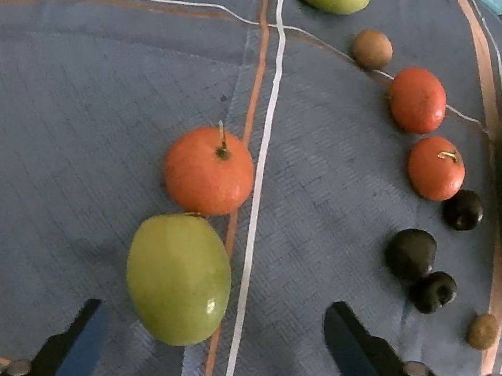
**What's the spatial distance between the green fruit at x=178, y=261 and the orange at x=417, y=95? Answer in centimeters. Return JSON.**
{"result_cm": 15}

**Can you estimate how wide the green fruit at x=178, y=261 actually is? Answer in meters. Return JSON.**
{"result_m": 0.04}

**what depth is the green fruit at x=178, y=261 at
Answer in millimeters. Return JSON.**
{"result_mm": 103}

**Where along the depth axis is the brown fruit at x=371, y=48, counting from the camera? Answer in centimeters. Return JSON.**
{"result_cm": 15}

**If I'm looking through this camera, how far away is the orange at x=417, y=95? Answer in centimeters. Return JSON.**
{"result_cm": 13}

